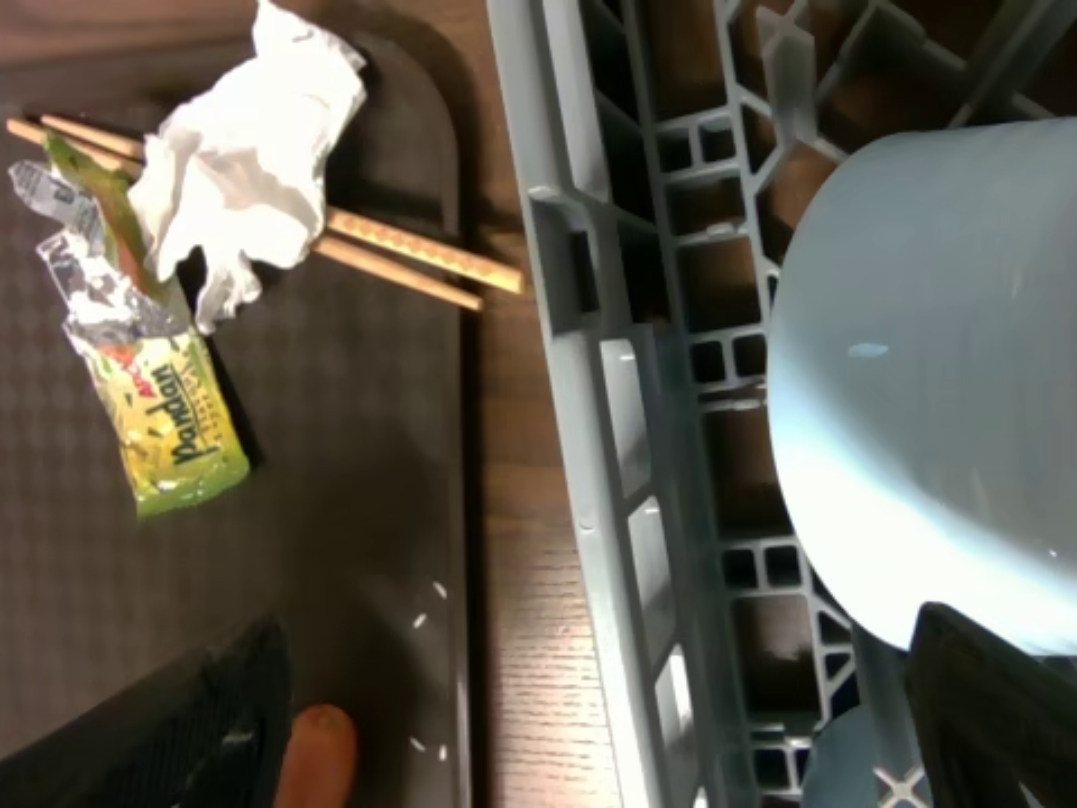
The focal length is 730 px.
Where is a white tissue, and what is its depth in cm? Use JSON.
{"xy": [225, 198], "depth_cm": 26.8}
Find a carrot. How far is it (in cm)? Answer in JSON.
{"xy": [319, 759], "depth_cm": 27.8}
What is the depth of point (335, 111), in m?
0.27
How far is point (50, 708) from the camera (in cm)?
34.5
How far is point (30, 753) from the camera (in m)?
0.06
